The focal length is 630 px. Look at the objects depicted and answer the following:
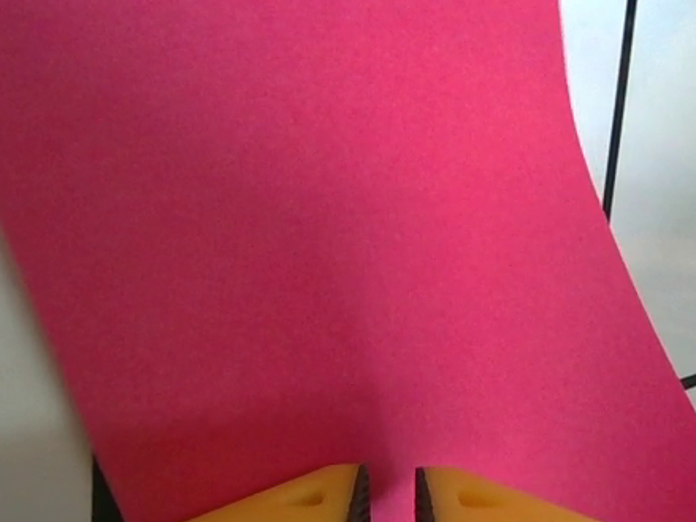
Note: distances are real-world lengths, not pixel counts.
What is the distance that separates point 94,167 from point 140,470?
3.5cm

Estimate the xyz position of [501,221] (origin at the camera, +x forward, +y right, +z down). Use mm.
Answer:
(106, 26, -7)

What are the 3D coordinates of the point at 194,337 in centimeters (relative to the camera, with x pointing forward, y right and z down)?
(7.6, -1.8, 0.9)

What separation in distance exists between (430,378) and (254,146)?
0.156 feet

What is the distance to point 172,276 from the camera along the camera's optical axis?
73 mm

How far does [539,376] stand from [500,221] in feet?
0.109

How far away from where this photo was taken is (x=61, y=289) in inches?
2.59

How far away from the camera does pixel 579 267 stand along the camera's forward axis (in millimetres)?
122

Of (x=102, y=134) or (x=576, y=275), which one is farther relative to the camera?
(x=576, y=275)

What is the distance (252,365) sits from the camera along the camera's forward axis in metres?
0.081

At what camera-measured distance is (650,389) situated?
0.476ft

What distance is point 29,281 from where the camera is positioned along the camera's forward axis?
6.4 cm

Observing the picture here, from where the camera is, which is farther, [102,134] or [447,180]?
[447,180]

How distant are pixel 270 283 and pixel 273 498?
2.7cm

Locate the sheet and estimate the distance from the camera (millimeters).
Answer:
[278, 167], 79 millimeters

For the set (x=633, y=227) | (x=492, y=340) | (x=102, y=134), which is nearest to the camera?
(x=102, y=134)

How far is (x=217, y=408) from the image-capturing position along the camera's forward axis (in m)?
0.079

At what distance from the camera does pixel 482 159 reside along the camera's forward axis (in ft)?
0.333
